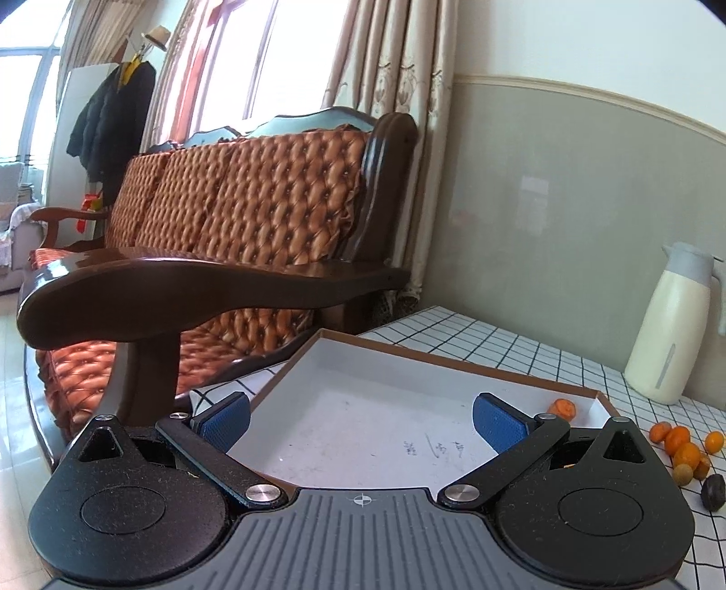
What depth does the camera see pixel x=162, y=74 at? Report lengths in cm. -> It's 128.2 cm away.
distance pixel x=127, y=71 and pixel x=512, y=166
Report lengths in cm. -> ~225.6 cm
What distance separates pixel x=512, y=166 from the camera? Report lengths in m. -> Its depth is about 0.620 m.
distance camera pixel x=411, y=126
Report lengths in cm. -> Pixel x=411, y=126 sits about 64.0 cm away.
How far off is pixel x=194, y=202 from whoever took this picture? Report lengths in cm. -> Close to 90.8 cm.
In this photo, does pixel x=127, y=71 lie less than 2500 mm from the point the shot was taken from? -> yes
